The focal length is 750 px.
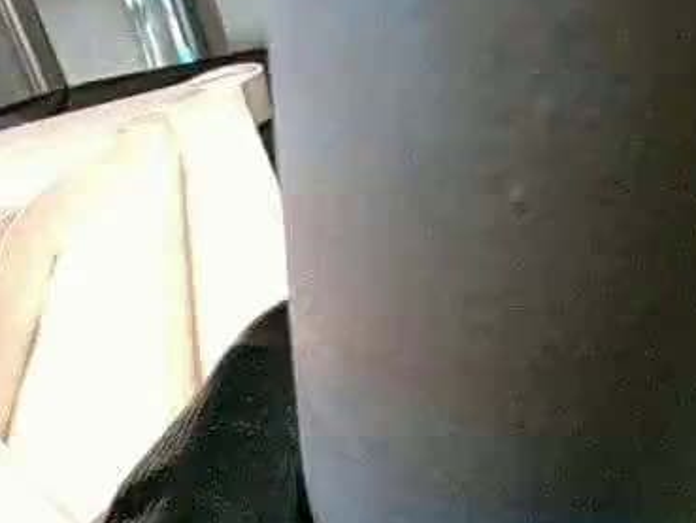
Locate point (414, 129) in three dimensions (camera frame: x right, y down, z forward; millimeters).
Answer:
(4, -8, 46)

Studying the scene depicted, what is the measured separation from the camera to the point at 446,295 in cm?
5.1

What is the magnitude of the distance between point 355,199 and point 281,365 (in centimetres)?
3.5

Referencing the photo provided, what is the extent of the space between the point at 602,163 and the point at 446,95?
0.033 ft

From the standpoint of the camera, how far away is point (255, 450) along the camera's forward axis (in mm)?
72

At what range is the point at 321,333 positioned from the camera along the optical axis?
0.201 ft

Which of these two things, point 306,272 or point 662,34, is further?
point 306,272

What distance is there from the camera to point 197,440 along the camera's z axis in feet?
0.240

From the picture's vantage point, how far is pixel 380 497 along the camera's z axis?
0.065 metres

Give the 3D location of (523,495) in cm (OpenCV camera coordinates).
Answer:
(1.4, 1.8, 5.8)

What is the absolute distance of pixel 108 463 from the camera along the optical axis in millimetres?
222

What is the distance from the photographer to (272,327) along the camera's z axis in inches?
3.46

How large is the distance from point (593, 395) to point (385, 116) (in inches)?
0.95

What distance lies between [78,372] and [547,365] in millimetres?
243

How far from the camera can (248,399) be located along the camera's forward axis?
0.078 metres

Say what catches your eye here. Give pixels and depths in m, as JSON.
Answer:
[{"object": "held leg", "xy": [570, 180], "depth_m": 0.044}]
